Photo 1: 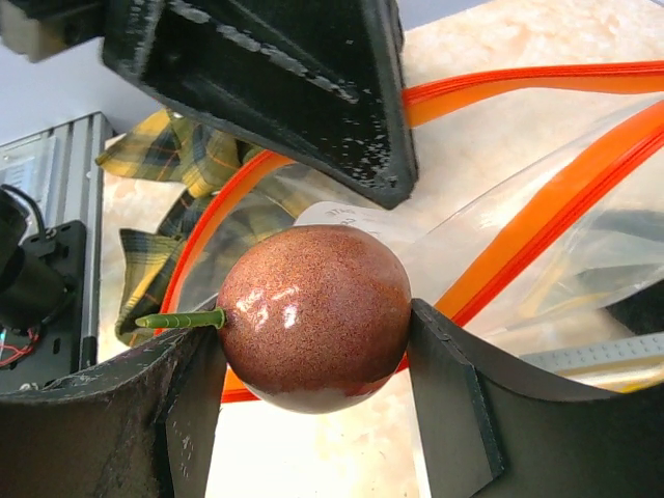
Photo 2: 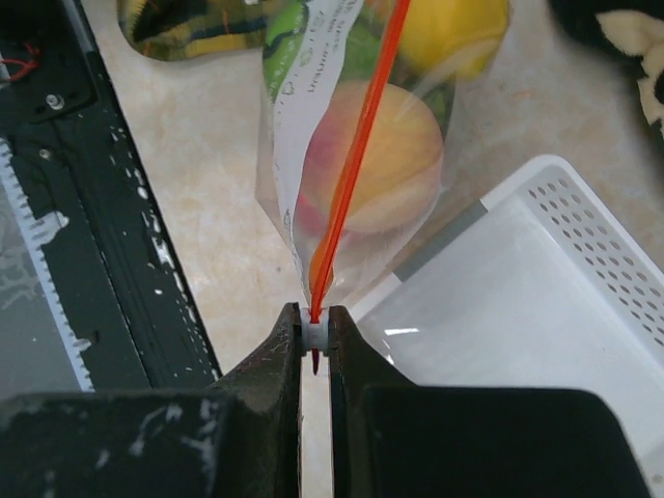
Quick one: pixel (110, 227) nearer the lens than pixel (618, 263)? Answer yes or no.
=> no
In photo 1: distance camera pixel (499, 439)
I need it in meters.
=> about 0.072 m
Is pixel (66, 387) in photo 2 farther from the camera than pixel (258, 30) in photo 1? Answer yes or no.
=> yes
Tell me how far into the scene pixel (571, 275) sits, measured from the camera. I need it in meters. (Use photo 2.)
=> about 0.364 m
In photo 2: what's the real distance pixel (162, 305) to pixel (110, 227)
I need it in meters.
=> about 0.090 m
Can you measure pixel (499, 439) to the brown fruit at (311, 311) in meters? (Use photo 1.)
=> about 0.053 m
